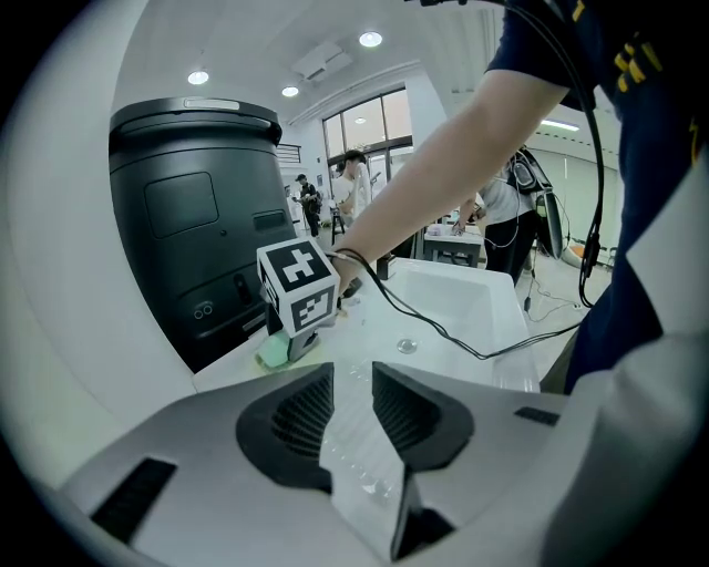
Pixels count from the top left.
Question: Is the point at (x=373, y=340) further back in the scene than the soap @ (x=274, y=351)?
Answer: Yes.

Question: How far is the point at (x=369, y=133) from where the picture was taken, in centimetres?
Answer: It's roughly 423.6 centimetres from the lens.

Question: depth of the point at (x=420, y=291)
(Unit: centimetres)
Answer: Close to 51.9 centimetres.

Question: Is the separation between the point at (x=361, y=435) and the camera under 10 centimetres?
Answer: No.

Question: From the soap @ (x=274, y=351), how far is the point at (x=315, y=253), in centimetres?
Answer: My estimate is 19.2 centimetres.

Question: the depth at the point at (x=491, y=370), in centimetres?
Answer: It's 20.1 centimetres away.

